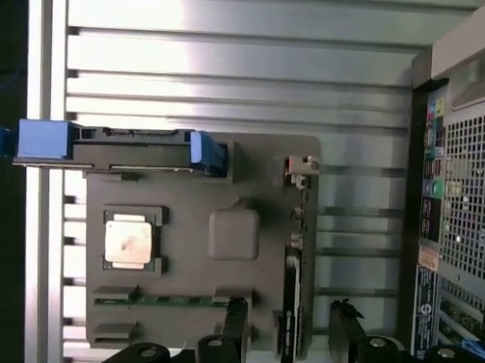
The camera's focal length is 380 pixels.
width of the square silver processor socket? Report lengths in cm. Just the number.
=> 4.2
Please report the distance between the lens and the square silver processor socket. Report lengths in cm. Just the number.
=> 34.2
